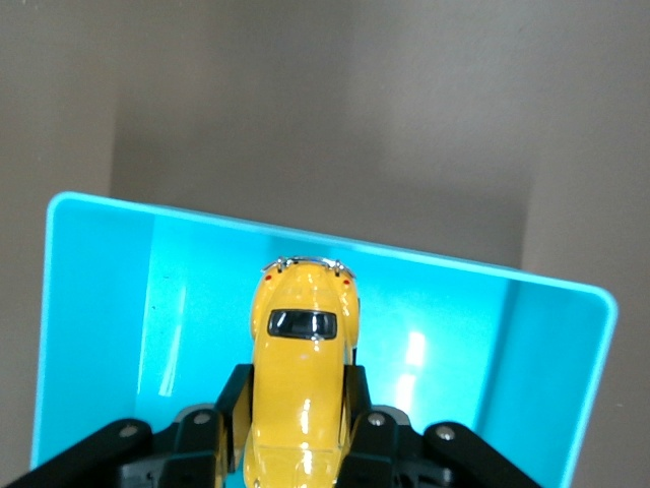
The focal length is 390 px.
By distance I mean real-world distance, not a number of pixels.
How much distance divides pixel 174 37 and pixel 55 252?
0.187m

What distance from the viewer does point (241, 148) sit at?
31.2cm

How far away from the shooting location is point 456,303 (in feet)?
1.017

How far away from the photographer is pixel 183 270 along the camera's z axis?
1.080 ft

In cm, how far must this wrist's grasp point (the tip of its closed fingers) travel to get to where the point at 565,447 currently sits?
16.0

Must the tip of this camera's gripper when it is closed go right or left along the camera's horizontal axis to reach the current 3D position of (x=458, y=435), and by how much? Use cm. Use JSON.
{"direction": "right", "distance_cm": 4.6}

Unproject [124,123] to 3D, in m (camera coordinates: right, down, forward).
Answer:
(-0.166, -0.100, 0.319)

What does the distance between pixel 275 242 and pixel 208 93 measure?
0.129 meters

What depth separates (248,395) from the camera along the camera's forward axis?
149mm

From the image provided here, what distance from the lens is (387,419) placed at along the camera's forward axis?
116mm

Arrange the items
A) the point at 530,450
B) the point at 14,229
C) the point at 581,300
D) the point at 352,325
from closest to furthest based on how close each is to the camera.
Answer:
the point at 352,325
the point at 581,300
the point at 530,450
the point at 14,229

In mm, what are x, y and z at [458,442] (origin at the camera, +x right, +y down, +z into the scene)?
(35, 53, 104)

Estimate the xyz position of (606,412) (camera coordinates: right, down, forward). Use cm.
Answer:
(22.4, 13.3, 31.2)

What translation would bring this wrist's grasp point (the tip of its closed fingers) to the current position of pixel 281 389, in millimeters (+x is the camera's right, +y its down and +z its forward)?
(-7, -4, -11)

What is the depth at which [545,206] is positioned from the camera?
0.970 feet

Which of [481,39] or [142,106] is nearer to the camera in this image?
[481,39]

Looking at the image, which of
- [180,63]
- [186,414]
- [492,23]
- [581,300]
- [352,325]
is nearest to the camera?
[186,414]

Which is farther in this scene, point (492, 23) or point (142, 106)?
point (142, 106)

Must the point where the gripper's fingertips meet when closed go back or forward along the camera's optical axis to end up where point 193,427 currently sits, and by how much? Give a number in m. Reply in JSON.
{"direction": "back", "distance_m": 0.051}

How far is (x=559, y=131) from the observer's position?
28.8cm

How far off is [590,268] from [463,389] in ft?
0.447

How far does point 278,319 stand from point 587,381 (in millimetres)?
168

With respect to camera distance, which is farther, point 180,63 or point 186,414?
point 180,63

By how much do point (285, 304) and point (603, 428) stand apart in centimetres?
31.0

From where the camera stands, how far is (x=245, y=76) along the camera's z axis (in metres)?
0.305

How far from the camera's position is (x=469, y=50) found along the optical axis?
0.287 meters
